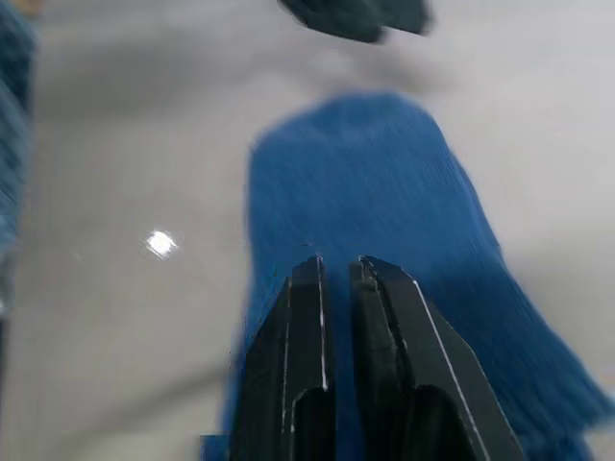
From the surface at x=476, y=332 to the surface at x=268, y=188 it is 3 in.
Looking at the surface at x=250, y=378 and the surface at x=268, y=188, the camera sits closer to the surface at x=250, y=378.
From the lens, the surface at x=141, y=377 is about 4 in away.
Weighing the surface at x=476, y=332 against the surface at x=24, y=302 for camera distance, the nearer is the surface at x=476, y=332.
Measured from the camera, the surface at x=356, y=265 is 3 in away.
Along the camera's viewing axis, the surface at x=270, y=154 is 5 in out.
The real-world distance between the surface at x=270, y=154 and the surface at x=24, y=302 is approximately 4 in.
